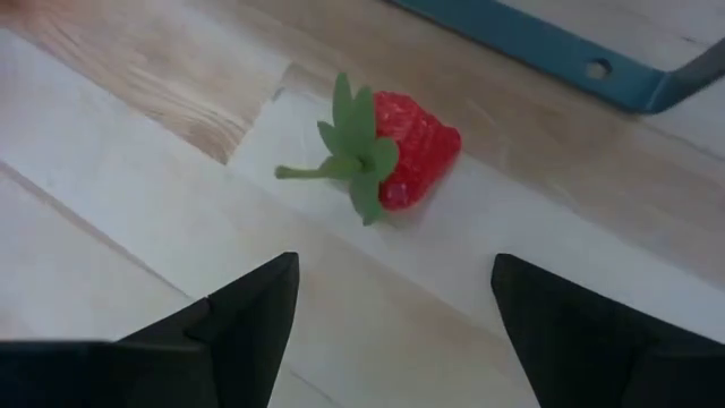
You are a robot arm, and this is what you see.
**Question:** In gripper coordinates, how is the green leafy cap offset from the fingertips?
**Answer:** The three-part move needed to put the fingertips on the green leafy cap is 0.011 meters to the left, 0.032 meters up and 0.000 meters back.

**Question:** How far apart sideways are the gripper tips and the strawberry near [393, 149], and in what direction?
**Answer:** The sideways correction needed to align the end effector with the strawberry near [393, 149] is 0.003 meters to the left.

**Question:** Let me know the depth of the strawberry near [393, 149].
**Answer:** From the lens, the strawberry near [393, 149] is about 0.092 meters away.

